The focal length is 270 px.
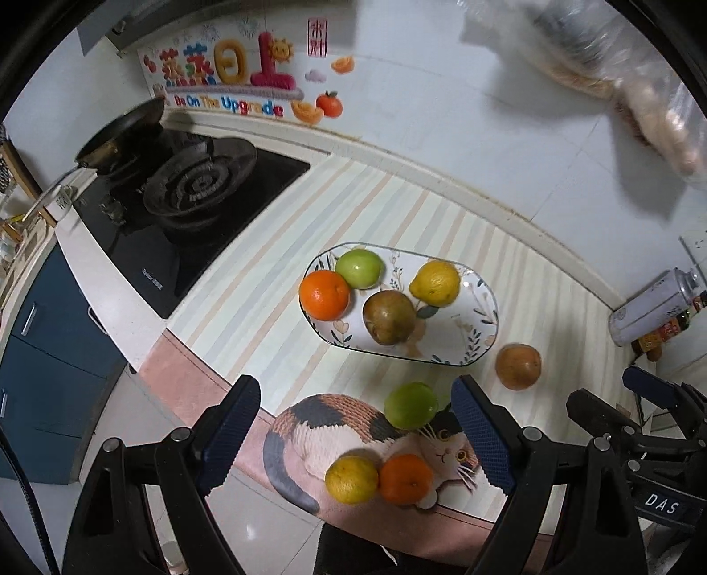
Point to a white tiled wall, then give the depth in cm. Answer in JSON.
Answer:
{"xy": [441, 132], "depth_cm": 39.4}

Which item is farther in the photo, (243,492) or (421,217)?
(243,492)

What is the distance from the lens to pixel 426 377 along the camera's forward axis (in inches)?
13.11

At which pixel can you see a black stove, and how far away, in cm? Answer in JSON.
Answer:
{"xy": [183, 207], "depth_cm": 41.0}

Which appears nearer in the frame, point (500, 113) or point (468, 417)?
point (468, 417)

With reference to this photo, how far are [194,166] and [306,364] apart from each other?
48.7 centimetres

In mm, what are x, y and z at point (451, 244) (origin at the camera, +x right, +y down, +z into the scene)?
(165, -73, 439)

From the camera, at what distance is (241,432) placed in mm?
85

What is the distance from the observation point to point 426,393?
10.94 inches

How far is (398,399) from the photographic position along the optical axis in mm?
277

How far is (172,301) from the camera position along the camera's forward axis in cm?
35.7

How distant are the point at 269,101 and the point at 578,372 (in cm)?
83.0

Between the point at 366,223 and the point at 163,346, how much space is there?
0.377 metres

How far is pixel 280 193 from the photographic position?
0.473 meters

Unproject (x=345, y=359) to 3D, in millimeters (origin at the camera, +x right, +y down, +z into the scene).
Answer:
(-11, 91, 339)

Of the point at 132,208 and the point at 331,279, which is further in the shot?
the point at 132,208

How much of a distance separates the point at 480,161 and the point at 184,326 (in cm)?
54.3

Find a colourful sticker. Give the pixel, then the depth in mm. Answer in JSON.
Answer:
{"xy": [236, 83], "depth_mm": 478}

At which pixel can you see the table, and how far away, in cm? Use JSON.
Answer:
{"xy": [307, 212], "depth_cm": 45.2}

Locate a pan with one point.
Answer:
(125, 137)

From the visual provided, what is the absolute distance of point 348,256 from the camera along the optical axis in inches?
13.75

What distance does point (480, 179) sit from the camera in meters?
0.426
